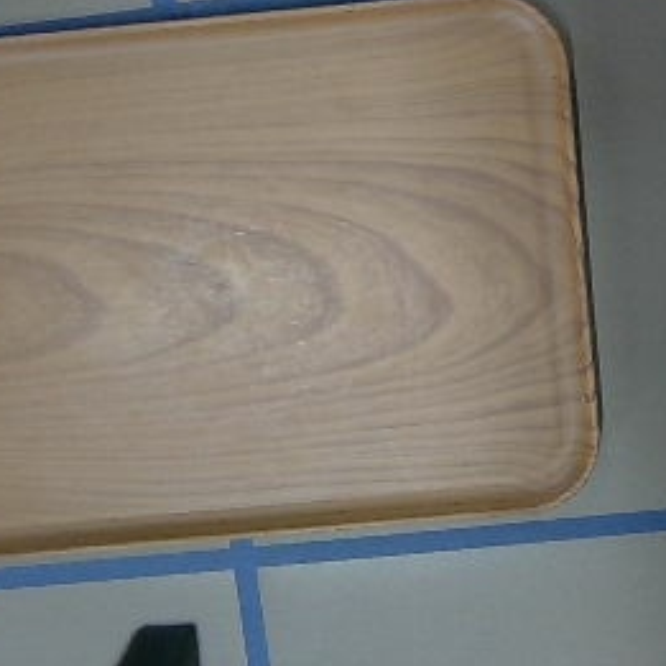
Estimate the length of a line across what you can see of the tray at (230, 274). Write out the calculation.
True size ≈ 22.4 cm
Opposite edges: (188, 24), (236, 532)
Size in pixels = √((236 − 188)² + (532 − 24)²) = 510 px
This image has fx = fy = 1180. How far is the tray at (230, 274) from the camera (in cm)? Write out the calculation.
Depth = focal length × true size / size in pixels = 1180 × 22.4 / 510 = 51.8 cm
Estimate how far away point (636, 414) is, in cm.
51.6
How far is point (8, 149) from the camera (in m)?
0.496
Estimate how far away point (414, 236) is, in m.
0.502
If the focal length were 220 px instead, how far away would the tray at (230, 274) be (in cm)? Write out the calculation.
Depth = focal length × true size / size in pixels = 220 × 22.4 / 510 = 9.7 cm
